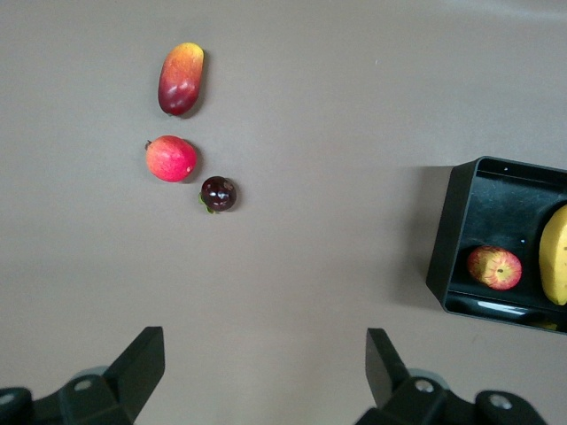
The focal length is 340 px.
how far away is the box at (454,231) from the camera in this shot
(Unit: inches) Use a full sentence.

The box at (454,231) sits 21.0 inches from the camera.

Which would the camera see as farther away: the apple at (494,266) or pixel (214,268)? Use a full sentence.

Looking at the apple at (494,266) and pixel (214,268), the one further back is pixel (214,268).

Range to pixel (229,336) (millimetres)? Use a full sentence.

The camera is separated from pixel (229,336) by 648 millimetres.

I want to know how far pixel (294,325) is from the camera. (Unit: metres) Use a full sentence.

Pixel (294,325) lies at roughly 0.639 metres from the camera.

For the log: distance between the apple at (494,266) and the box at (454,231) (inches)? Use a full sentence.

distance from the apple at (494,266) to the box at (454,231) is roughly 3.7 inches

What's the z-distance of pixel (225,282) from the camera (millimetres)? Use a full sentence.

In this image, the depth of pixel (225,282) is roughly 636 millimetres.

